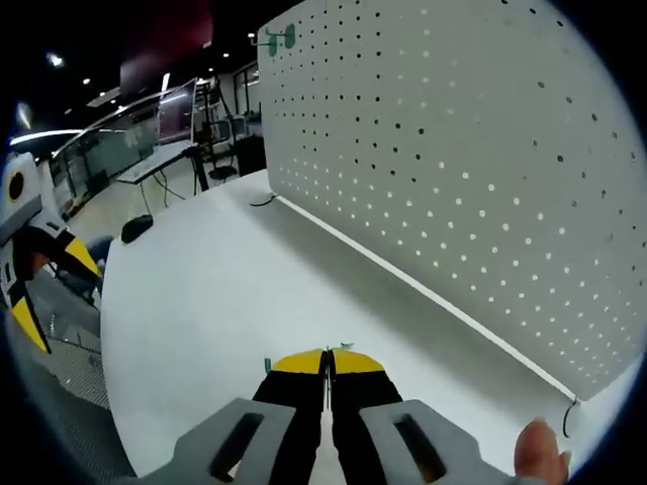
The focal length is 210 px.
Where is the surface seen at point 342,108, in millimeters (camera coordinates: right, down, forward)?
(18, -166, 211)

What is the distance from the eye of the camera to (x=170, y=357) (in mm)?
170

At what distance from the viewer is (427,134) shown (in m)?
0.158

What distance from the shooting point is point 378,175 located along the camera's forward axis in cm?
22.4

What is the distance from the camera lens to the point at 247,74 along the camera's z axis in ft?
12.003

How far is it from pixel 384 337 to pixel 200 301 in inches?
8.85

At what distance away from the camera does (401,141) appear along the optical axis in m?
0.181

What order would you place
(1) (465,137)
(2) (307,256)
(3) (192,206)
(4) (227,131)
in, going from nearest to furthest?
(1) (465,137)
(2) (307,256)
(3) (192,206)
(4) (227,131)

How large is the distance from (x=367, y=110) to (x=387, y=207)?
0.371 feet

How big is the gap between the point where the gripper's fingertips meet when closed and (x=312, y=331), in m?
0.092

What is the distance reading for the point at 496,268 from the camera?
0.515ft

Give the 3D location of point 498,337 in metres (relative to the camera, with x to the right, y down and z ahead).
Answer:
(0.209, 0.107, 0.180)

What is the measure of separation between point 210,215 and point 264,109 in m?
0.240

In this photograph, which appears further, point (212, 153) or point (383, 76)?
point (212, 153)

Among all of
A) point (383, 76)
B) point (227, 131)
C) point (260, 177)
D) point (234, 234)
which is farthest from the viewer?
point (227, 131)

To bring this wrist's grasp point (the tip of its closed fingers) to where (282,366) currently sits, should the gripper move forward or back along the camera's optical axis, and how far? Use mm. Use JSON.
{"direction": "back", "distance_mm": 46}

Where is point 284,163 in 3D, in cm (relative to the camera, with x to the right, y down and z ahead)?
(-7.7, -15.7, 35.8)

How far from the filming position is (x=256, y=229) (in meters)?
0.353

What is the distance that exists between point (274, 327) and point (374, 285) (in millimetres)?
130

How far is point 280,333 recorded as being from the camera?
0.683ft

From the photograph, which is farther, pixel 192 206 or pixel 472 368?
pixel 192 206

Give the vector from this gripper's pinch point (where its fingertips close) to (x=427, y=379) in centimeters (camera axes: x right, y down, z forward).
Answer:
(8.6, 7.0, 3.5)

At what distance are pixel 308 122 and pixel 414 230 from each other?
204mm

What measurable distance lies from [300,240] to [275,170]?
17.0cm

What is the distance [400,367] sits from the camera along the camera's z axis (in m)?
0.176

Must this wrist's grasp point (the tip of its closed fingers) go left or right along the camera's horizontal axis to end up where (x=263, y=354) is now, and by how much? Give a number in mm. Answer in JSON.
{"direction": "left", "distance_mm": 75}

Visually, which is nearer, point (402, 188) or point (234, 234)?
point (402, 188)
